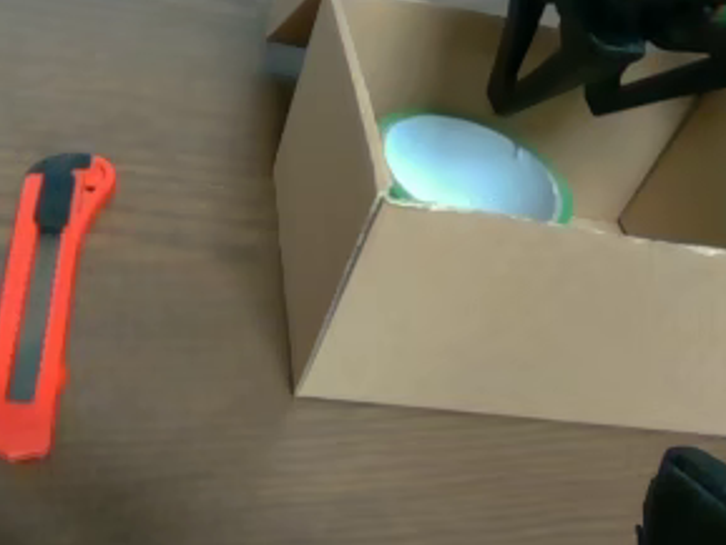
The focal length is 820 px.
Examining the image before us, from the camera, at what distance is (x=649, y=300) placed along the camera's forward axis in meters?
0.276

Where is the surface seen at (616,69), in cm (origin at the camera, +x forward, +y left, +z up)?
(27.3, -8.2, 6.7)

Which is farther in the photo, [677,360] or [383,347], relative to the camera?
[677,360]

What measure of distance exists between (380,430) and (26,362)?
0.412 feet

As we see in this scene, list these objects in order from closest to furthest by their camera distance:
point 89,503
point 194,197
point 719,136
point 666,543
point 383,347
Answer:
1. point 666,543
2. point 89,503
3. point 383,347
4. point 194,197
5. point 719,136

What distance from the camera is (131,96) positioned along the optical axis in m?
0.396

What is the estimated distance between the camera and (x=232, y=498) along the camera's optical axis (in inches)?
10.32

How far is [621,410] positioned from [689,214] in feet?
0.409

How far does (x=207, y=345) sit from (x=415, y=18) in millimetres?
159

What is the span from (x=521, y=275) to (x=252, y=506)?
111mm

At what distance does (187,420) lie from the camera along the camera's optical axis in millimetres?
276

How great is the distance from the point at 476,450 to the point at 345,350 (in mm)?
70

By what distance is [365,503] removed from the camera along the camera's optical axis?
277mm

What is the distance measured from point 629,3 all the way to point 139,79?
25.7 centimetres

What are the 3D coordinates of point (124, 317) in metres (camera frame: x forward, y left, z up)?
(0.298, 0.089, -0.017)

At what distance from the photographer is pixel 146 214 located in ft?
1.112

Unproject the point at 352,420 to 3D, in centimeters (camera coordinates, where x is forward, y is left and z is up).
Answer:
(29.9, 0.5, -5.3)

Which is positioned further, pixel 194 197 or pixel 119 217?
pixel 194 197

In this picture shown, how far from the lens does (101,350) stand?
28.4 centimetres

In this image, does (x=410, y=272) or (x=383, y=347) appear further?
(x=383, y=347)

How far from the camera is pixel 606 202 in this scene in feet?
1.437

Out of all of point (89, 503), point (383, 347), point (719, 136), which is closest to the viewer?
point (89, 503)

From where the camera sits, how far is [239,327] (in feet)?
1.027
